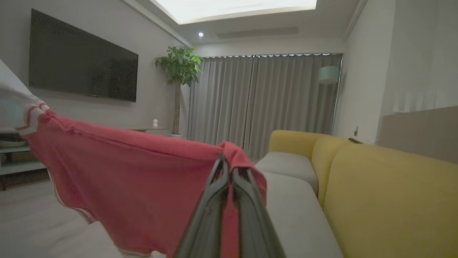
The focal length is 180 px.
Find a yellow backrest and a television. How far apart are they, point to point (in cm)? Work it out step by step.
Yellow backrest: pixel (391, 201), depth ≈ 44.8 cm
Television: pixel (80, 65), depth ≈ 187.6 cm
Gap in the image plane ≈ 230.4 cm
Depth gap = 187.6 − 44.8 = 142.8 cm
Straight-line distance = √(gap in the image plane² + depth gap²) = √(230.4² + 142.8²) = 271.1 cm
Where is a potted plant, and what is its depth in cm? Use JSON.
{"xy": [179, 63], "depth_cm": 293.6}
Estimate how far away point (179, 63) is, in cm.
293.6
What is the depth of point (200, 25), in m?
3.08
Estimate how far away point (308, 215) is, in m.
0.76
